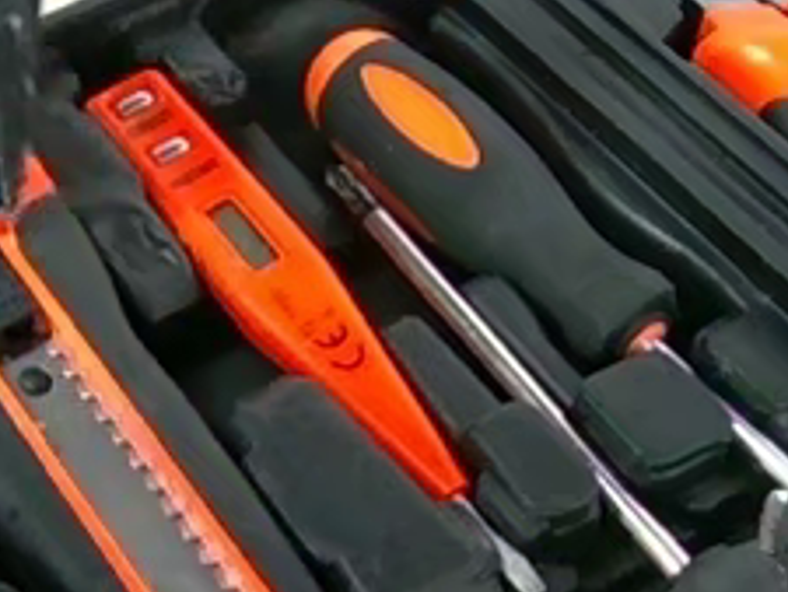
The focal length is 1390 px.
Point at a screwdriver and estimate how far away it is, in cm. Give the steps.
Position in the image: (397, 117)
Endpoints: (460, 262), (543, 162)
Apparent size = sqrt((543 - 460)^2 + (262 - 162)^2) = 130 px
True size: about 2.2 cm
Distance = focal length * true size / apparent size = 1390 * 2.2 / 130 = 23.5 cm
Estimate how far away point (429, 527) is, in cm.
19.8
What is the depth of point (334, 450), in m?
0.207
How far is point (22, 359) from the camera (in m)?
0.216
